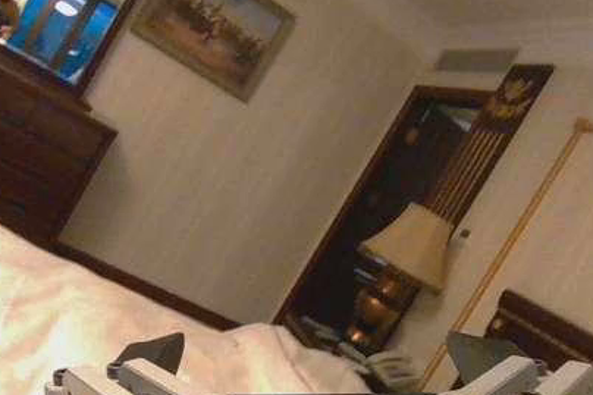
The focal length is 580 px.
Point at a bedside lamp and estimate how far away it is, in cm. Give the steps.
Pixel: (411, 244)
Opposite edges: (355, 309), (448, 221)
Span in the image = sqrt((448 - 355)^2 + (309 - 221)^2) = 128 px
True span: about 57.7 cm
Distance from the camera = focal length * true span / span in the image = 580 * 57.7 / 128 = 261.5 cm
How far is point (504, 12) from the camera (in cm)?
307.9
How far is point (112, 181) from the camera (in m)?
3.363
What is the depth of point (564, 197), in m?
2.346
